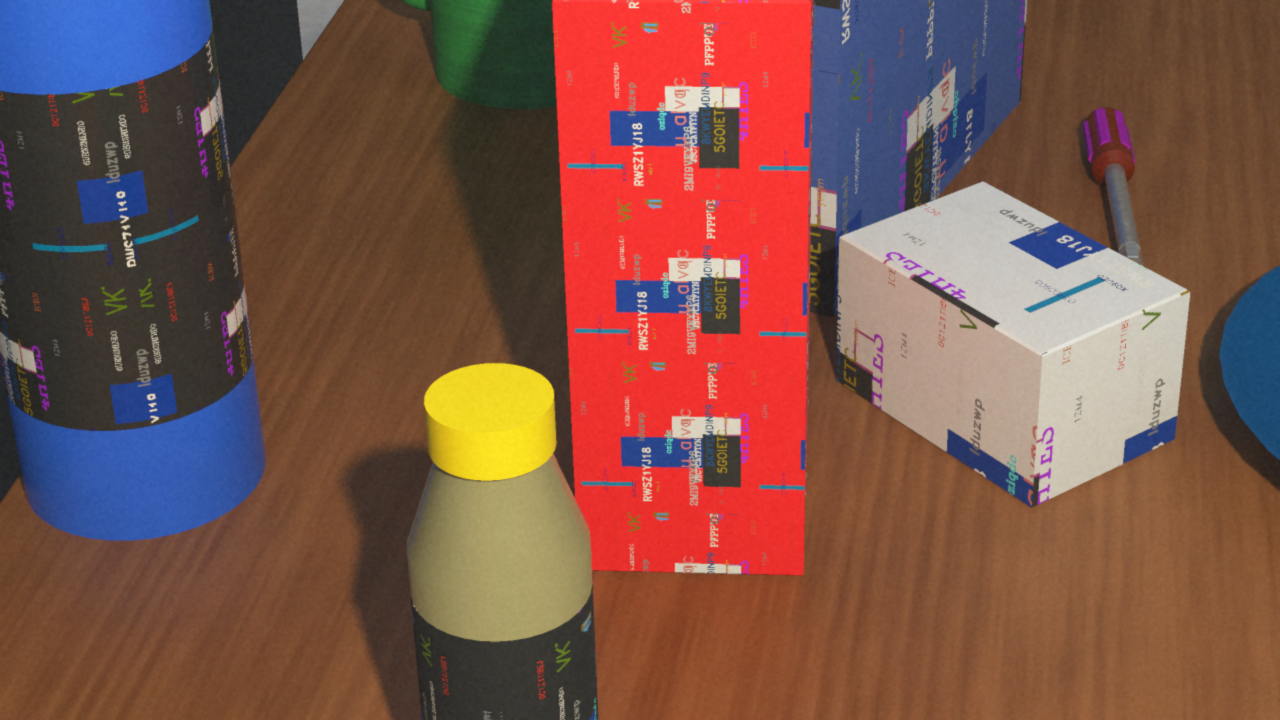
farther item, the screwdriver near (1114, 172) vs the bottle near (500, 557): The screwdriver.
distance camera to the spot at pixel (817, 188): 83.6 centimeters.
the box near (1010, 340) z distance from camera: 73.9 centimeters.
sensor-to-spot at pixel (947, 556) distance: 73.9 centimeters.
